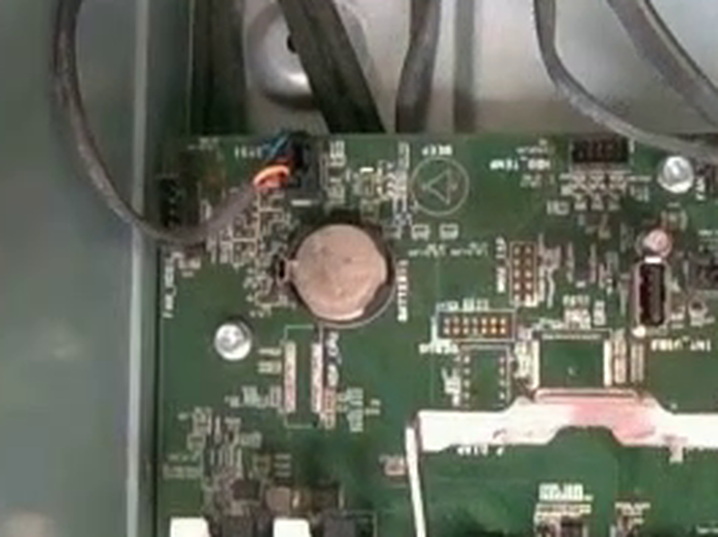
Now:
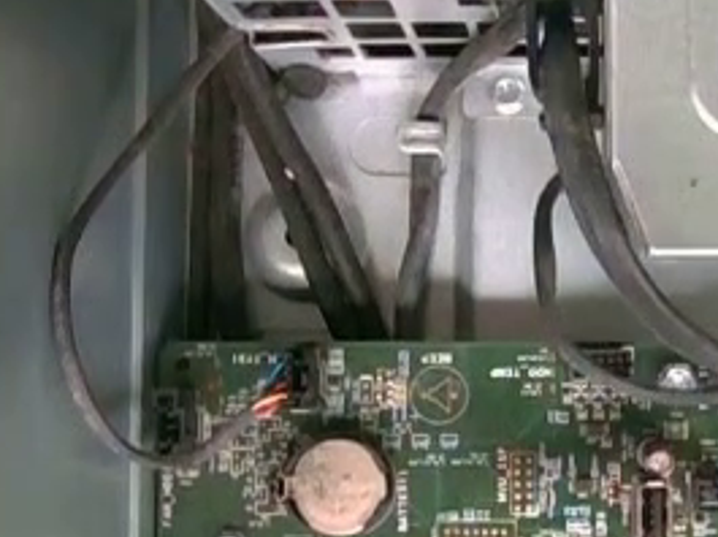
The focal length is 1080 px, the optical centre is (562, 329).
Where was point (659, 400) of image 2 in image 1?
[657, 190]
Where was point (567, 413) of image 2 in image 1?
[566, 204]
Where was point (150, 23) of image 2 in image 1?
out of view
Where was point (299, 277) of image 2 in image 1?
[301, 83]
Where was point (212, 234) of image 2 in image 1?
[215, 41]
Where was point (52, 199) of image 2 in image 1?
out of view
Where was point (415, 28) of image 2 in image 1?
out of view
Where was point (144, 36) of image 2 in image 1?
out of view
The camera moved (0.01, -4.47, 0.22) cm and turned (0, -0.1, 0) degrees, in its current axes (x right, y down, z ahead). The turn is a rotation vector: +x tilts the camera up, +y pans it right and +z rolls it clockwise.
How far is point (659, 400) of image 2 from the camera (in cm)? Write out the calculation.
In image 1: (657, 190)
Lens distortion: small
Corrected for the turn = (657, 190) rotated by (0, 0.1, 0) degrees = (659, 190)
Disparity in y = 190 - 400 = -210 px
Pixels from centre = 190 - 329 = -139 px
Depth = (focal length * move down - pixels from centre * move ahead) / disparity = (1080 * (-4.47) - (-139) * 0.22) / (-210) = (-4827.6 - (-30.58)) / (-210) = -4797.02 / (-210) = 22.8 cm
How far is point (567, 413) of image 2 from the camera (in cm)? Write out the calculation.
In image 1: (566, 204)
Lens distortion: small
Corrected for the turn = (566, 204) rotated by (0, 0.1, 0) degrees = (568, 204)
Disparity in y = 204 - 413 = -209 px
Pixels from centre = 204 - 329 = -125 px
Depth = (focal length * move down - pixels from centre * move ahead) / disparity = (1080 * (-4.47) - (-125) * 0.22) / (-209) = (-4827.6 - (-27.5)) / (-209) = -4800.1 / (-209) = 23.0 cm
